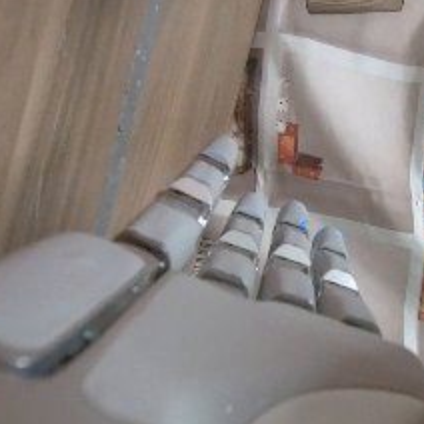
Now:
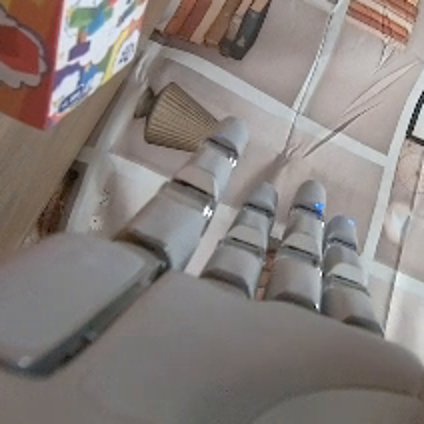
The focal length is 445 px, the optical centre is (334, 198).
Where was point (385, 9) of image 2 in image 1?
out of view
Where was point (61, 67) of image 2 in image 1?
out of view
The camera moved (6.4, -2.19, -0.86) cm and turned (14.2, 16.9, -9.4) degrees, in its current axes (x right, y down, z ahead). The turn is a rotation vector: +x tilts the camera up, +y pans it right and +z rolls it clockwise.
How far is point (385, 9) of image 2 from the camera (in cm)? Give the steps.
Match in image 1: out of view, so can't triangulate
Depth ≈ 68.5 cm
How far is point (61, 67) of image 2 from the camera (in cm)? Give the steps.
Match in image 1: out of view, so can't triangulate
Depth ≈ 18.8 cm
